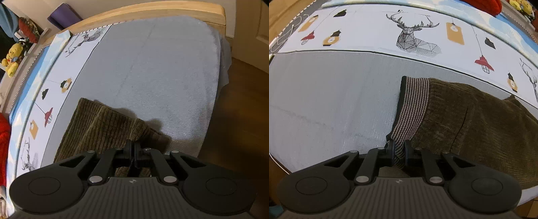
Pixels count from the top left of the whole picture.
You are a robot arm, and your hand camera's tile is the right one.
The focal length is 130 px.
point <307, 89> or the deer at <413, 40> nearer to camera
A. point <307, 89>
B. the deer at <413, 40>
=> A.
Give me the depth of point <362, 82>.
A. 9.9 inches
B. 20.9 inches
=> A.
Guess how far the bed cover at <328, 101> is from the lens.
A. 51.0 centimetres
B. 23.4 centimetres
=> B.
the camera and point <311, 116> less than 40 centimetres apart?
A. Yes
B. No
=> A.
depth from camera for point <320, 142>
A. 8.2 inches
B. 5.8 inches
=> A.
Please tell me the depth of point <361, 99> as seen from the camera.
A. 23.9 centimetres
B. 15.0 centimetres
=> A.
